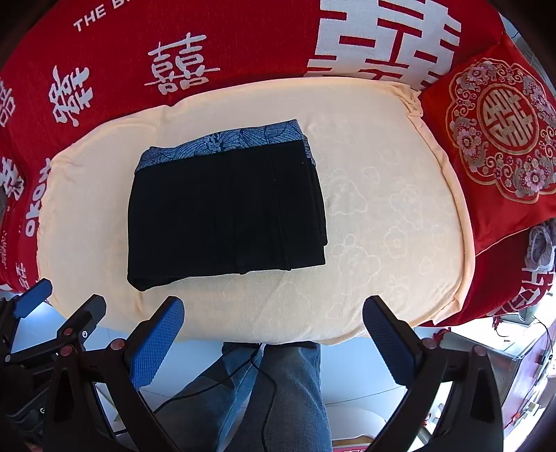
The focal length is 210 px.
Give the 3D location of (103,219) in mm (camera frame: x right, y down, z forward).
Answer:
(-367, -37, 353)

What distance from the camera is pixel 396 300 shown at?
293 millimetres

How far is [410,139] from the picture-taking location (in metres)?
0.351

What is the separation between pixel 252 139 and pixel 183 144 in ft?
0.317

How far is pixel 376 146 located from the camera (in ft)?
1.139

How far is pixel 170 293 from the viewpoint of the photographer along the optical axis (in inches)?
12.17

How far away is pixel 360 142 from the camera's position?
1.151ft

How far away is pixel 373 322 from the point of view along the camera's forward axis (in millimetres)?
92

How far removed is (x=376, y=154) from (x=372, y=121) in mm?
88

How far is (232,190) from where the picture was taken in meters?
0.223

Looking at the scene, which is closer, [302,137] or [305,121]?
[302,137]

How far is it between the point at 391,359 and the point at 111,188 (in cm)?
53.0

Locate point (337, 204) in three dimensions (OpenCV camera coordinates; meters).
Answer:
(0.101, -0.050, 0.326)

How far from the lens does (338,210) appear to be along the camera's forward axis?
0.324 meters

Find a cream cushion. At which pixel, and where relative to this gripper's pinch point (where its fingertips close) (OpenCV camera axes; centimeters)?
(382,215), offset (17.6, -7.1, 19.1)

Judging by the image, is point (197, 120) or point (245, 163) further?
point (197, 120)

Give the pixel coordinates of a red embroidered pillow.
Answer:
(500,128)

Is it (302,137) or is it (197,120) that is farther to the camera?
(197,120)

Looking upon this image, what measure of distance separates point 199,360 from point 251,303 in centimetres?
69.2
